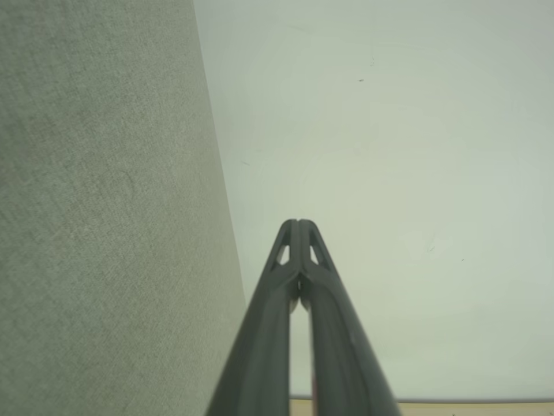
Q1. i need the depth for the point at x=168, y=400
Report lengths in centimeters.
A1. approximately 26.4 cm

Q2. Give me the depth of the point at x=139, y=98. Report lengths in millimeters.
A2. approximately 215 mm

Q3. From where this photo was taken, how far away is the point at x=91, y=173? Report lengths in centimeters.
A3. approximately 17.0 cm

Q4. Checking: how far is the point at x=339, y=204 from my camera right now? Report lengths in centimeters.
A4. approximately 61.8 cm

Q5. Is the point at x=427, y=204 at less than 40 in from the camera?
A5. yep

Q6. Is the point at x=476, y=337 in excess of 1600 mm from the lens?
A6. nope

